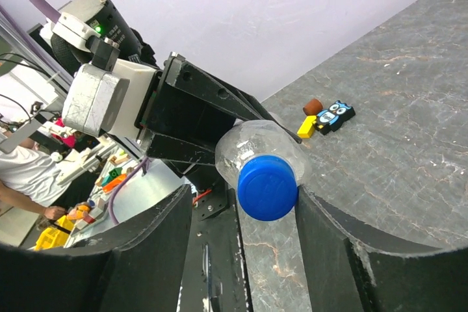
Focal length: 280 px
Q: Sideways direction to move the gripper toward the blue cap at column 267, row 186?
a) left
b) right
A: b
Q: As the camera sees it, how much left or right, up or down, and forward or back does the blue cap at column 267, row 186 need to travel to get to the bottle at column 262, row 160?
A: left by 0.2 cm, up by 1.3 cm, forward by 0.5 cm
